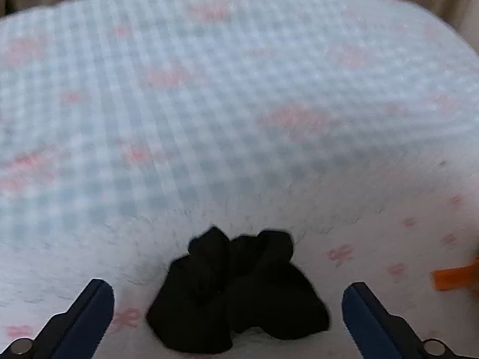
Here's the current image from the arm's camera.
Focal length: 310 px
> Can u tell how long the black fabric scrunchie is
7.4 cm
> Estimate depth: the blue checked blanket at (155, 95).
23.8 cm
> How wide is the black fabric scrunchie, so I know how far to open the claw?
4.9 cm
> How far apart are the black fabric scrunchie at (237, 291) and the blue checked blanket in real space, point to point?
18.0 cm
